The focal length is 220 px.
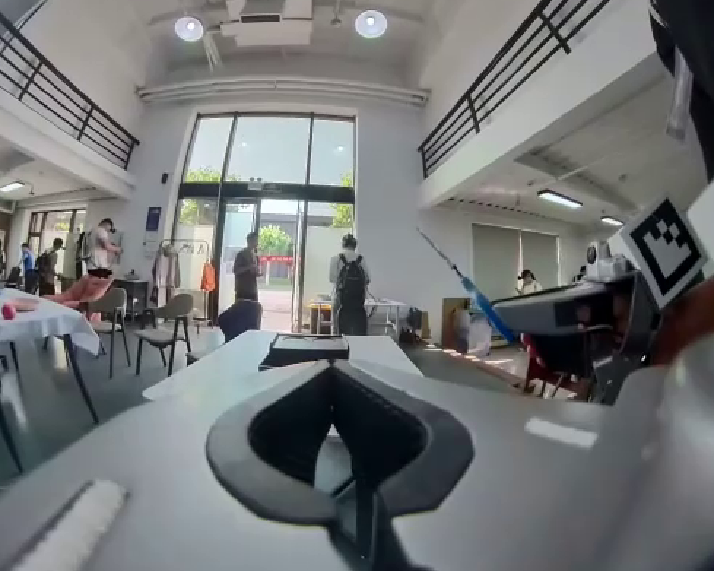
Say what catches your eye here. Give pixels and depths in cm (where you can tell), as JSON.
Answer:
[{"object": "scissors", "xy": [467, 286]}, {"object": "container", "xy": [304, 351], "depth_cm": 65.5}]

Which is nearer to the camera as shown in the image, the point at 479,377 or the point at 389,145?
the point at 479,377

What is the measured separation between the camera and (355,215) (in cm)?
392.1

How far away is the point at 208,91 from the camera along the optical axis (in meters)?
2.800

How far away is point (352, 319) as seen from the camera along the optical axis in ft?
7.912

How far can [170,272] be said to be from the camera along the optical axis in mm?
3159

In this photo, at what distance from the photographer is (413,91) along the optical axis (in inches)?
139.13

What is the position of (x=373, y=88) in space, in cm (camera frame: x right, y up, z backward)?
(44.3, 404.5, -351.6)

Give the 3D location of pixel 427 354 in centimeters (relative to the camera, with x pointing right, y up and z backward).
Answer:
(114.9, -113.4, -356.7)

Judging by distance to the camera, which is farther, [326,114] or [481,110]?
[326,114]

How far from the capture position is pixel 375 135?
12.881ft

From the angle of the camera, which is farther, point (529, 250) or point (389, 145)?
point (529, 250)

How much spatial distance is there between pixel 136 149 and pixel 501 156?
634.0 centimetres

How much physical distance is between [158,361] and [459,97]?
18.376 ft

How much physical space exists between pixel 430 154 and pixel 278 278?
390.3 cm

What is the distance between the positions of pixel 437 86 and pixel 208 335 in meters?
6.236

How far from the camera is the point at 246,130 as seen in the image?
141.11 inches

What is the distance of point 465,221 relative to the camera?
175.62 inches
